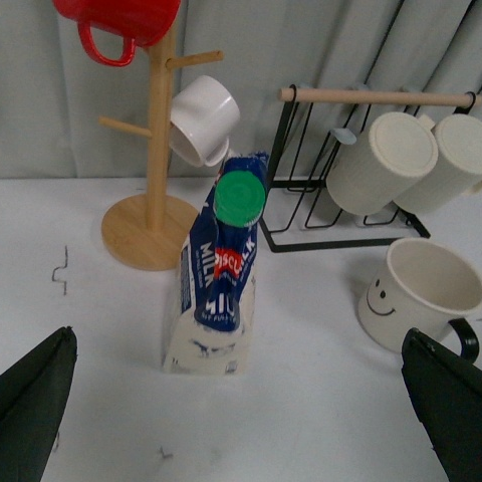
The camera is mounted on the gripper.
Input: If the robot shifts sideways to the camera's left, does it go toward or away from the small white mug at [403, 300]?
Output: away from
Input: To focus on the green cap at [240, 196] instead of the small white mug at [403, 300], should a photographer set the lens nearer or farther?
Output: nearer
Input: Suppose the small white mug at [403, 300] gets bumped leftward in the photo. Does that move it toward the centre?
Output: yes
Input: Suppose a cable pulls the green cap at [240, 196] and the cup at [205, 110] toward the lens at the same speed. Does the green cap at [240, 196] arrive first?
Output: yes
